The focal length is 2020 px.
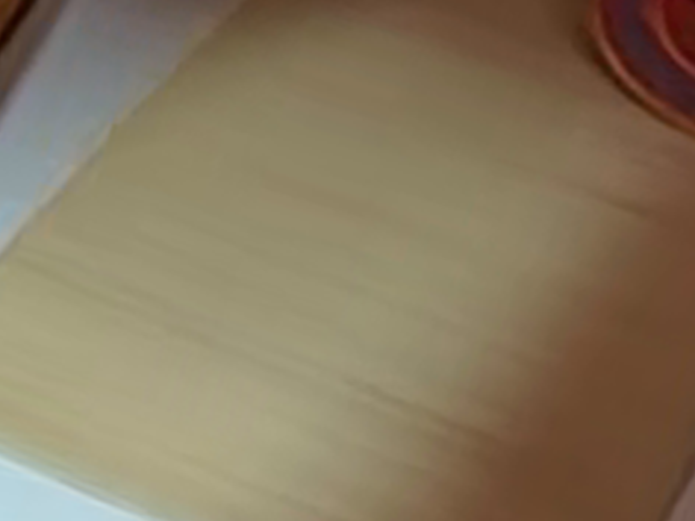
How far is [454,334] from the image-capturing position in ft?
1.256

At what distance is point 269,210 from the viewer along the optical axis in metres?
0.410

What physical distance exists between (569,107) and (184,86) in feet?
0.268

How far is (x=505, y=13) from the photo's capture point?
1.456 feet

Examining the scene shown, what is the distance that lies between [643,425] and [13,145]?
142 millimetres

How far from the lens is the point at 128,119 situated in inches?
16.57

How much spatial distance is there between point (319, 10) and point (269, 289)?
0.081 metres

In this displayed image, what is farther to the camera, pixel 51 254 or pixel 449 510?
pixel 51 254

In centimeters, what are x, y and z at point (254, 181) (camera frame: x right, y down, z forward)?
(-1.9, -1.6, 41.6)

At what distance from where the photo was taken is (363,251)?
0.402m

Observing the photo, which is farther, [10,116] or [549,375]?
[10,116]

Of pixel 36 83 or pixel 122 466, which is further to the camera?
pixel 36 83

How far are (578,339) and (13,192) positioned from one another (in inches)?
4.59

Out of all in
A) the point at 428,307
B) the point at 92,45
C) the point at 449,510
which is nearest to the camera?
the point at 449,510

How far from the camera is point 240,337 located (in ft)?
1.265

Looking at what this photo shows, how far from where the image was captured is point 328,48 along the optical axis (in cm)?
44.0

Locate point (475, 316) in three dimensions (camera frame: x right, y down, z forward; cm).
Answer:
(2.4, 1.1, 38.5)

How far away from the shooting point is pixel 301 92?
0.432m

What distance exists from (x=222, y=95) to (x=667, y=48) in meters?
0.096

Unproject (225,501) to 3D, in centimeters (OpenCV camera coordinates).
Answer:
(-2.1, 4.2, 35.7)

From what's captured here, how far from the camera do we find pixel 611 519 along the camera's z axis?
0.346 metres

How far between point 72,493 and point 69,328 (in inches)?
1.61

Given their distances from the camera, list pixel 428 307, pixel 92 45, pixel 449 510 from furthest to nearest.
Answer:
pixel 92 45 → pixel 428 307 → pixel 449 510
